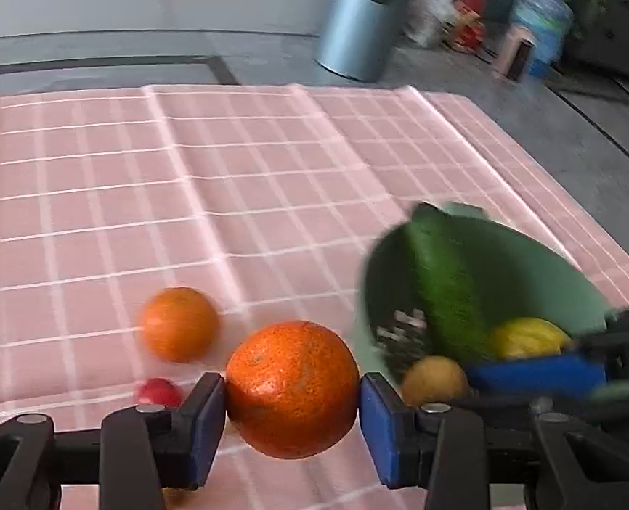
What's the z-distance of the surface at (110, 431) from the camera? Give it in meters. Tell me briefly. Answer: 0.09 metres, roughly.
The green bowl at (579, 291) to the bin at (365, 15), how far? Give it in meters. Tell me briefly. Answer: Roughly 1.38 metres.
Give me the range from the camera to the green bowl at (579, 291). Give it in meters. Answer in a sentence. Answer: I'd say 0.34 metres.
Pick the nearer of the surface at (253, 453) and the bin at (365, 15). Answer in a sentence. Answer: It's the surface at (253, 453).
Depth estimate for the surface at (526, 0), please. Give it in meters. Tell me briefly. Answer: 2.13 metres.
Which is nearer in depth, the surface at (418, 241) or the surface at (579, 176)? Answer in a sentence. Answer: That's the surface at (418, 241).
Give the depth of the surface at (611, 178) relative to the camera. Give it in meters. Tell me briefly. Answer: 1.74 metres or so.
